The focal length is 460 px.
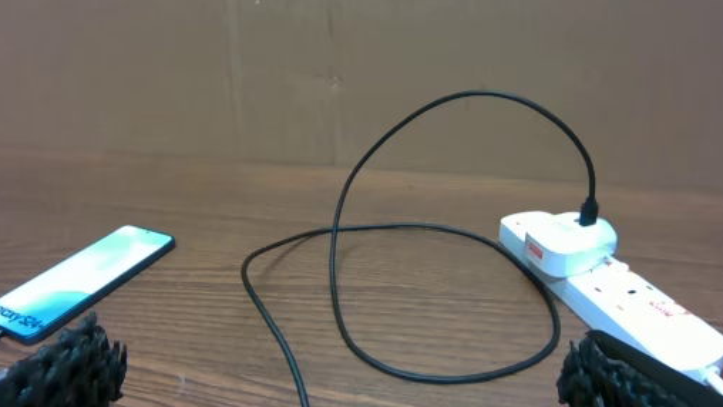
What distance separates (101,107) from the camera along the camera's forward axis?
69.8 centimetres

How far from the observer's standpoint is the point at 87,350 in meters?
0.083

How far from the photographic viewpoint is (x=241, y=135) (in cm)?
67.2

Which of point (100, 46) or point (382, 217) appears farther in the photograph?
point (100, 46)

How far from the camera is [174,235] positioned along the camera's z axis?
1.633 feet

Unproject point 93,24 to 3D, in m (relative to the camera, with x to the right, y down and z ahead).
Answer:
(-0.387, -0.258, 0.644)

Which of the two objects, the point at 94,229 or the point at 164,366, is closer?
the point at 164,366

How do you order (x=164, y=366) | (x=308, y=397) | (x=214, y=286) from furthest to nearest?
(x=214, y=286)
(x=164, y=366)
(x=308, y=397)

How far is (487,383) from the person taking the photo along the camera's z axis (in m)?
0.321

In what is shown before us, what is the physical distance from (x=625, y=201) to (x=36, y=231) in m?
0.679

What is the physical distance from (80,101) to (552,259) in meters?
0.707

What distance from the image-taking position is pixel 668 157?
57.0cm

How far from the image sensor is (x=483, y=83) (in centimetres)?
57.6

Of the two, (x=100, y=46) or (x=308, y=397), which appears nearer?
(x=308, y=397)

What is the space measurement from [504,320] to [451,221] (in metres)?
0.159

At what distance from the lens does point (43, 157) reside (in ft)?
2.325

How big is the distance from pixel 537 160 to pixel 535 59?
0.130 m

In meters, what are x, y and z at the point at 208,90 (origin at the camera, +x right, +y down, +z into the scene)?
(-0.219, -0.163, 0.651)

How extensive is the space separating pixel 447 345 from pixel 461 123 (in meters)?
0.334

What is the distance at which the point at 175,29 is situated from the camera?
2.042 ft

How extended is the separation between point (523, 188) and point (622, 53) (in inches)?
7.57

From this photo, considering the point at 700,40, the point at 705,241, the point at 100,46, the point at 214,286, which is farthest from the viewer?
the point at 100,46

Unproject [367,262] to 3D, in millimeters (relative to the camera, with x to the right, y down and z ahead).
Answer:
(6, 57, 450)
